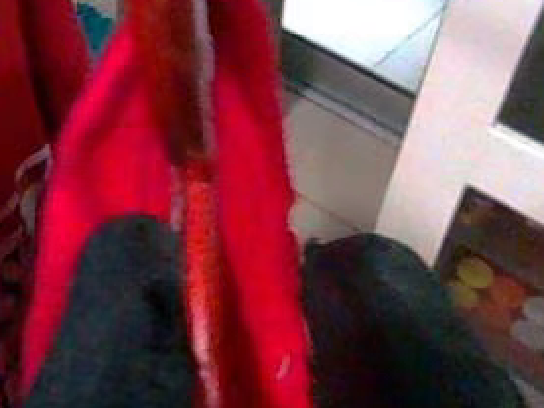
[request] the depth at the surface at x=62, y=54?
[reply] Depth: 298 millimeters.
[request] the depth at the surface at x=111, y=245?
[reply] Depth: 83 millimeters.
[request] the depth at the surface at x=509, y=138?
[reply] Depth: 603 millimeters.
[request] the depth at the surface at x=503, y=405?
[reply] Depth: 71 millimeters.
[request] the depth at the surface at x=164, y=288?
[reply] Depth: 78 millimeters.
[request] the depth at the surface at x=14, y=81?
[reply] Depth: 269 millimeters.
